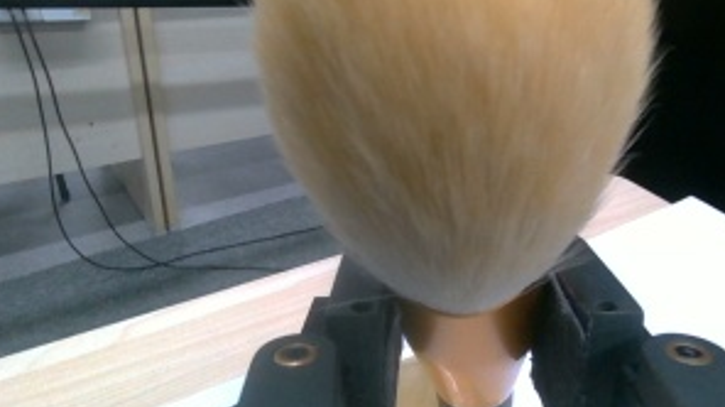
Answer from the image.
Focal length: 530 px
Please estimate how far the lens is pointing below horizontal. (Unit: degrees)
32 degrees
